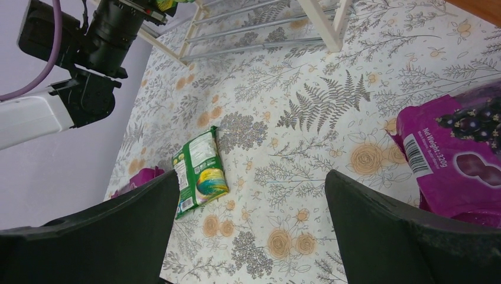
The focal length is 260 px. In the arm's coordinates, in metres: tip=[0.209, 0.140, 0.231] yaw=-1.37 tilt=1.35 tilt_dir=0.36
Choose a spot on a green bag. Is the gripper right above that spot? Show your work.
Green bag: at (197, 165)
Where the gripper would land: (363, 219)
Gap right in the image ~ -0.282 m
Gap up in the image ~ 0.124 m
Image right, in the arm's axes = (cos(yaw), sin(yaw)) = (cos(-1.37), sin(-1.37)) = (0.199, -0.980)
Image up, in the arm's axes = (-sin(yaw), cos(yaw)) = (0.980, 0.199)
Move = gap right * image right + gap up * image up = -0.282 * (0.199, -0.980) + 0.124 * (0.980, 0.199) = (0.065, 0.301) m
Target = tip + move = (0.209, 0.140) + (0.065, 0.301) = (0.274, 0.441) m
Length of the move = sqrt(0.065**2 + 0.301**2) = 0.308 m
Lined up (within 0.02 m)? 0.308 >= 0.02, so no
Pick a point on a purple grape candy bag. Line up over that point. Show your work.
Purple grape candy bag: at (448, 137)
Where the gripper would land: (363, 219)
Gap right in the image ~ 0.104 m
Gap up in the image ~ 0.053 m
Image right, in the arm's axes = (cos(yaw), sin(yaw)) = (cos(-1.37), sin(-1.37)) = (0.199, -0.980)
Image up, in the arm's axes = (-sin(yaw), cos(yaw)) = (0.980, 0.199)
Move = gap right * image right + gap up * image up = 0.104 * (0.199, -0.980) + 0.053 * (0.980, 0.199) = (0.073, -0.091) m
Target = tip + move = (0.209, 0.140) + (0.073, -0.091) = (0.282, 0.049) m
Length of the move = sqrt(0.073**2 + (-0.091)**2) = 0.117 m
Lined up before moving (within 0.02 m)? 0.117 >= 0.02, so no
